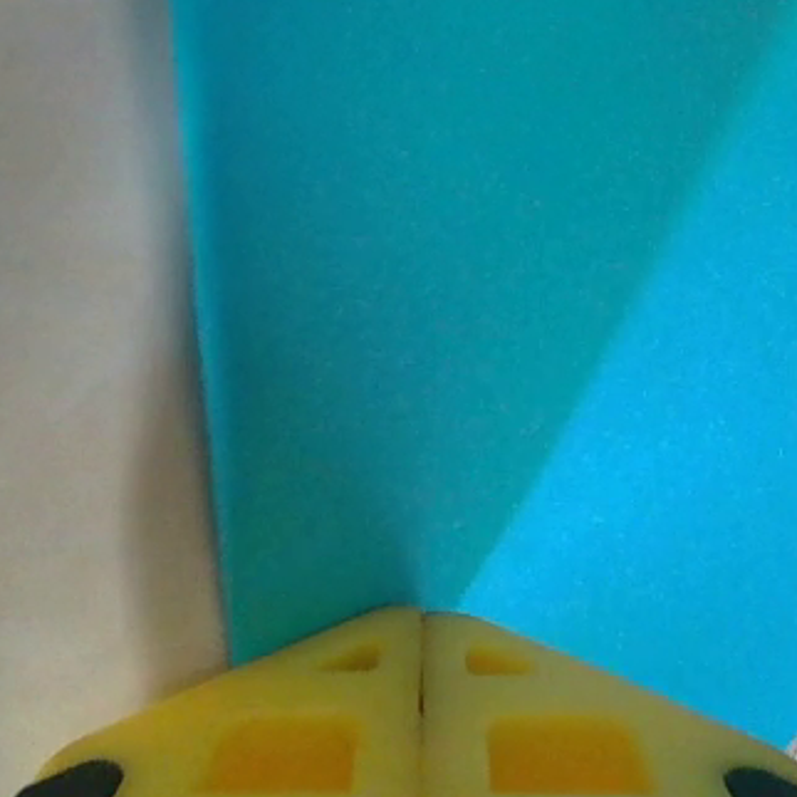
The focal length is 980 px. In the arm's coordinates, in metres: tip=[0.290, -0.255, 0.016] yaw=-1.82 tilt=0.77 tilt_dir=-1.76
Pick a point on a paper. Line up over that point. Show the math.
Paper: pixel (503, 201)
Going straight down, the gripper lands at: (407, 651)
Gap right in the picture ~ 0.010 m
Gap up in the picture ~ 0.044 m
Picture right, in the arm's axes = (cos(yaw), sin(yaw)) = (cos(-1.82), sin(-1.82)) = (-0.247, -0.969)
Picture up, in the arm's axes = (-sin(yaw), cos(yaw)) = (0.969, -0.247)
Move = gap right * picture right + gap up * picture up = 0.010 * (-0.247, -0.969) + 0.044 * (0.969, -0.247) = (0.040, -0.021) m
Goal = tip + move = (0.290, -0.255) + (0.040, -0.021) = (0.330, -0.276) m
Length of the move = sqrt(0.040**2 + (-0.021)**2) = 0.045 m
Lined up before moving (within 0.02 m)? 0.045 >= 0.02, so no
